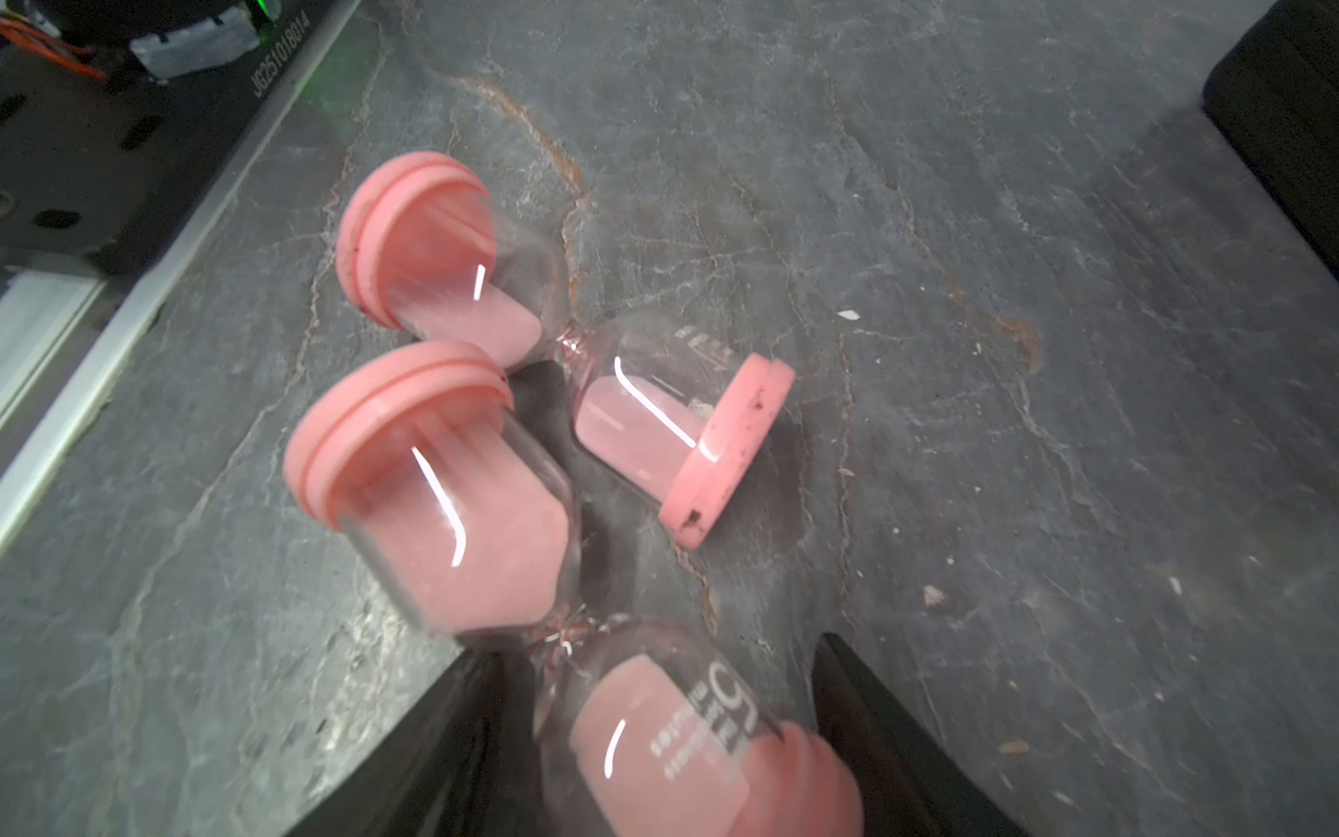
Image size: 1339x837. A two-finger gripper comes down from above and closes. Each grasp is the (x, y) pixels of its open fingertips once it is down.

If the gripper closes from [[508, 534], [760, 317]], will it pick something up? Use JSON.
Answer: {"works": false, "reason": "blocked"}

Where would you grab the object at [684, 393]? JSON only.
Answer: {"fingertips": [[564, 377], [755, 505]]}

